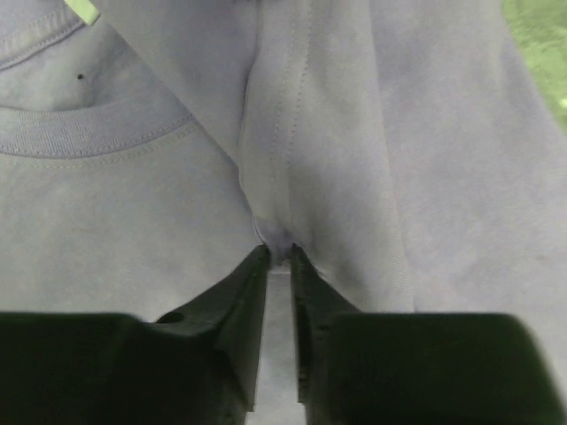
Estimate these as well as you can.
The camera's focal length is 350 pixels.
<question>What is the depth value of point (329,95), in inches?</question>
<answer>4.8 inches.</answer>
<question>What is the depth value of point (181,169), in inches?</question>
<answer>6.0 inches.</answer>
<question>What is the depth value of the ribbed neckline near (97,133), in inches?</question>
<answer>6.0 inches.</answer>
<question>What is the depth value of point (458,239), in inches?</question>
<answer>6.0 inches.</answer>
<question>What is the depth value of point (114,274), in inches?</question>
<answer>6.4 inches.</answer>
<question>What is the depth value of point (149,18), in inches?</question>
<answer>5.0 inches.</answer>
